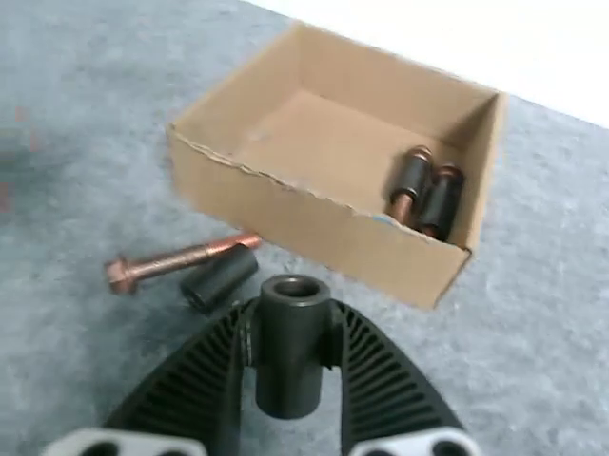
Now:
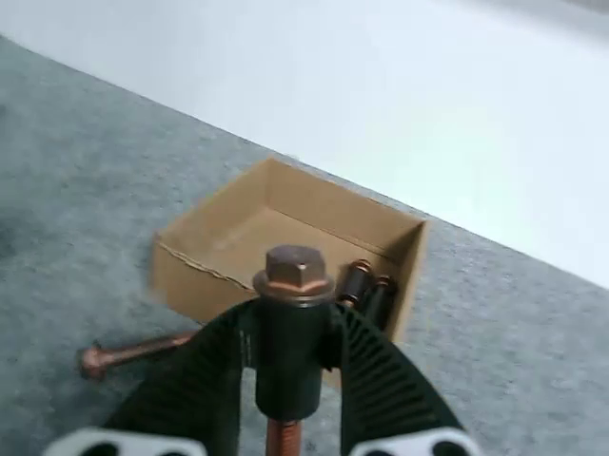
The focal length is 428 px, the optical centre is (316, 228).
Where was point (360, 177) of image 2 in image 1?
[411, 47]
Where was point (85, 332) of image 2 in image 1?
[109, 242]
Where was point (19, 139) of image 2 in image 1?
[17, 28]
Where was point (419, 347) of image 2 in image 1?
[491, 245]
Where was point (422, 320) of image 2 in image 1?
[494, 215]
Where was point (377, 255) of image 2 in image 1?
[436, 140]
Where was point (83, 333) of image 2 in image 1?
[107, 244]
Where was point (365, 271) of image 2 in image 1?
[424, 159]
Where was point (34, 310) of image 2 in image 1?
[50, 220]
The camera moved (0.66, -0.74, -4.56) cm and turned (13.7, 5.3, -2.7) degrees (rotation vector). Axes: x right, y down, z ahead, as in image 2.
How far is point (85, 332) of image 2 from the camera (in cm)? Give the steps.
In image 1: (109, 242)
Lens distortion: small
With the camera's turn undone = (109, 242) rotated by (-13.7, -5.3, 2.7) degrees = (46, 339)
Parallax in x = 46 - 85 = -39 px
Pixels from centre = 46 - 316 = -270 px
Depth = (focal length * move right - pixels from centre * move ahead) / parallax = (428 * 0.66 - (-270) * (-4.56)) / (-39) = (282.48 - 1231.2) / (-39) = -948.72 / (-39) = 24.3 cm
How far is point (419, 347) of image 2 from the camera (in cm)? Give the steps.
In image 1: (491, 245)
Lens distortion: small
With the camera's turn undone = (491, 245) rotated by (-13.7, -5.3, 2.7) degrees = (449, 356)
Parallax in x = 449 - 419 = 30 px
Pixels from centre = 449 - 316 = 133 px
Depth = (focal length * move right - pixels from centre * move ahead) / parallax = (428 * 0.66 - 133 * (-4.56)) / 30 = (282.48 - (-606.48)) / 30 = 888.96 / 30 = 29.6 cm
